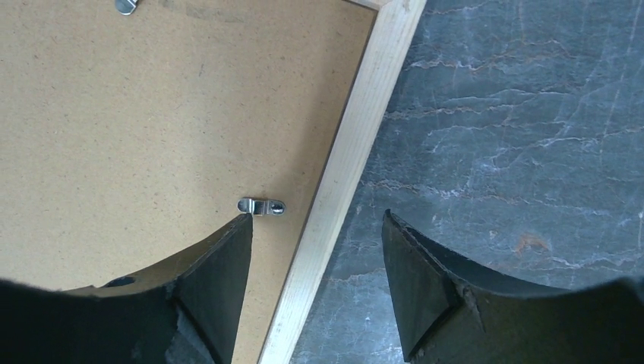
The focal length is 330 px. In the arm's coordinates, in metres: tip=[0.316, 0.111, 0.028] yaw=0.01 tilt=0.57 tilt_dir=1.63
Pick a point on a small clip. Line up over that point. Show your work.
Small clip: pixel (261, 205)
Where the gripper would land: (318, 203)
Offset right in the image ≈ -0.029 m
Offset up in the image ≈ -0.001 m
Image right, in the arm's axes = (cos(yaw), sin(yaw)) = (cos(0.01), sin(0.01)) = (1.000, 0.010)
Image up, in the arm's axes = (-sin(yaw), cos(yaw)) = (-0.010, 1.000)
Move = offset right × image right + offset up × image up = -0.029 × (1.000, 0.010) + (-0.001) × (-0.010, 1.000) = (-0.029, -0.001) m
Goal = tip + move = (0.316, 0.111) + (-0.029, -0.001) = (0.287, 0.110) m
Distance to move = √((-0.029)² + (-0.001)²) = 0.029 m
Lined up before the move (within 0.02 m)? 0.029 ≥ 0.02, so no
